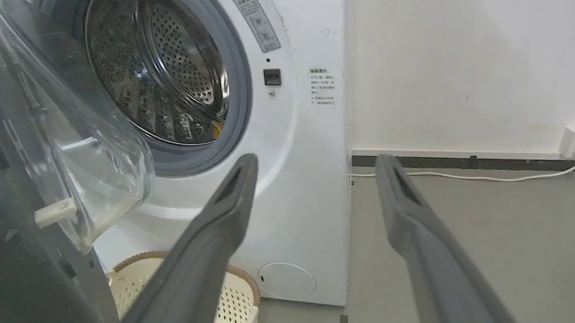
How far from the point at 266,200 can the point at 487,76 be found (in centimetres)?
74.1

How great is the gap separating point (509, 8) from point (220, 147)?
2.645ft

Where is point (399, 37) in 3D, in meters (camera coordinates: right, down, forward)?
(0.313, -0.348, 0.797)

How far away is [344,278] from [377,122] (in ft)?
1.805

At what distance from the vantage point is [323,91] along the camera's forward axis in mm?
363

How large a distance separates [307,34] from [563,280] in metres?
0.745

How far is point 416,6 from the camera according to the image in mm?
749

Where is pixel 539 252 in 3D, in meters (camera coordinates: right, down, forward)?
(0.592, 0.217, 0.656)

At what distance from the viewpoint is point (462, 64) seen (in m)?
0.791

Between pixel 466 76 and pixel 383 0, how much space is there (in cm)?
31.9

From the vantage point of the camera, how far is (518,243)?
68.6 centimetres

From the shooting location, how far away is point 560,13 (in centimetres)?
67.5

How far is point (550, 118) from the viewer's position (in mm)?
818

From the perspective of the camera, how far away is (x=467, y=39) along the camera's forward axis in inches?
29.82

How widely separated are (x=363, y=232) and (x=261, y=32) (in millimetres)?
597

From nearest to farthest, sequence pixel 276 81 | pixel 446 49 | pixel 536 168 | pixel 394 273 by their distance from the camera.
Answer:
pixel 276 81, pixel 394 273, pixel 446 49, pixel 536 168

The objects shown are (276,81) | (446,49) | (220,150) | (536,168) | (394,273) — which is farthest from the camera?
(536,168)

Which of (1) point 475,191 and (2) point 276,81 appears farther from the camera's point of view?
(1) point 475,191

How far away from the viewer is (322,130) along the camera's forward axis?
392 mm

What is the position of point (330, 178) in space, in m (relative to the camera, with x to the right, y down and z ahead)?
(0.063, 0.025, 0.430)

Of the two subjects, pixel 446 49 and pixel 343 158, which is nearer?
pixel 343 158

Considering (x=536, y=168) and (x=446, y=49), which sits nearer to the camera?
(x=446, y=49)

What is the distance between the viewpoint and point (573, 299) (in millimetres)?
555
